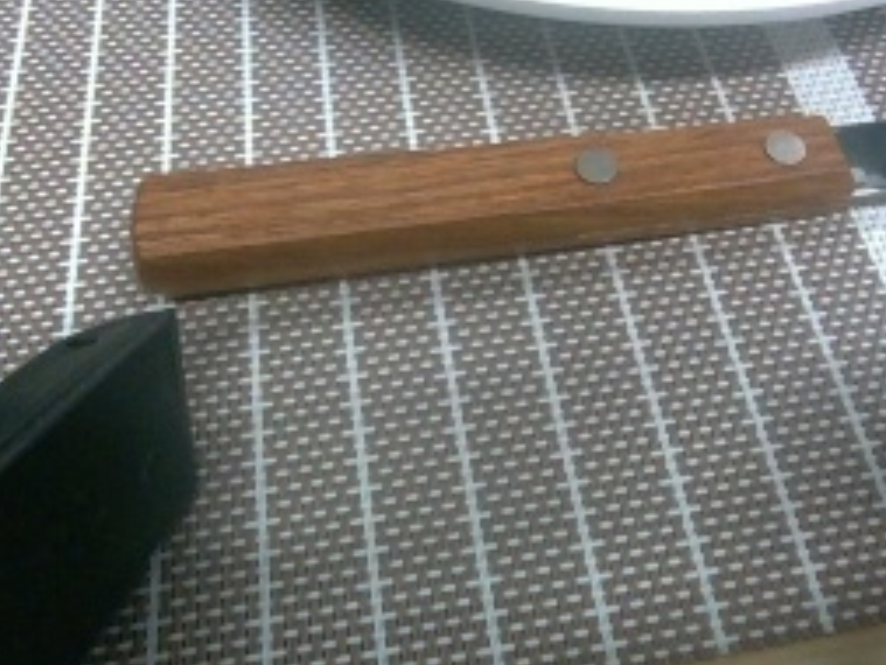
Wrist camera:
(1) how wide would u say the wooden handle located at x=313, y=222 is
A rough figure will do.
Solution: The breadth of the wooden handle located at x=313, y=222 is about 15 millimetres.
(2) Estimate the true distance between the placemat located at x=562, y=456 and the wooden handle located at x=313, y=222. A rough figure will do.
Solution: The 3D distance between the placemat located at x=562, y=456 and the wooden handle located at x=313, y=222 comes to 44 millimetres.
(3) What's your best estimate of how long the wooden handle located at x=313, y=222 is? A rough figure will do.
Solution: The true length of the wooden handle located at x=313, y=222, not its pixel size, is 96 millimetres.
